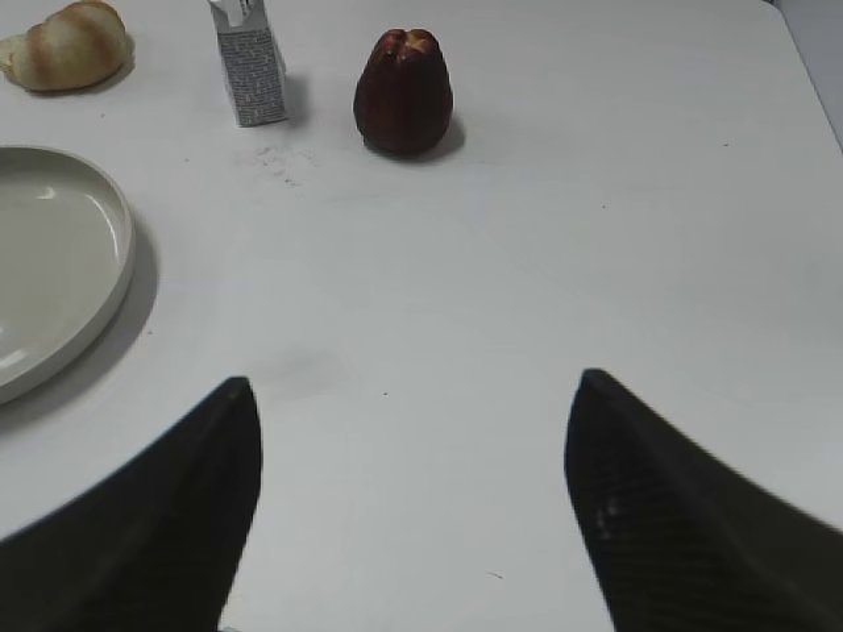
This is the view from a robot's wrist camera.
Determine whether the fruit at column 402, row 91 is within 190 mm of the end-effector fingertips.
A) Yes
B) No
B
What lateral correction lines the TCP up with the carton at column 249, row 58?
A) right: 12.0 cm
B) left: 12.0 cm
B
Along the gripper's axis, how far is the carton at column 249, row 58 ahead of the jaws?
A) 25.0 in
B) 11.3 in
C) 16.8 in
C
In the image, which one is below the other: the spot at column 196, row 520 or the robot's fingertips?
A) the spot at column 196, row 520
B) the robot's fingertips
A
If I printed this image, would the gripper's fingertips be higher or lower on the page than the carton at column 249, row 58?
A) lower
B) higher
A
